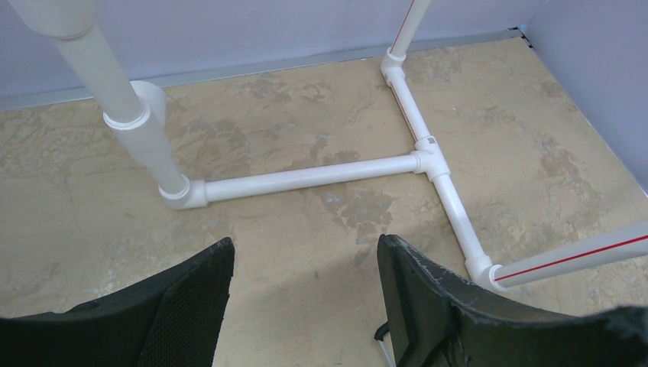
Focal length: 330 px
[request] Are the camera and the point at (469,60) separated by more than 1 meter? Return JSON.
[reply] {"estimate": false}
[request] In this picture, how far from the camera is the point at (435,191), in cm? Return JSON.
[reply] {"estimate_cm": 49.7}
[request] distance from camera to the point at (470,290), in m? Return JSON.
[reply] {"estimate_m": 0.088}
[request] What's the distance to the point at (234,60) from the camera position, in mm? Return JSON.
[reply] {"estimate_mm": 532}
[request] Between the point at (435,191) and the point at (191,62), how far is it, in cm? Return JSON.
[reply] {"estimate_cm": 42.4}
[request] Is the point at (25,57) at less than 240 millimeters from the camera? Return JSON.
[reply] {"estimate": false}
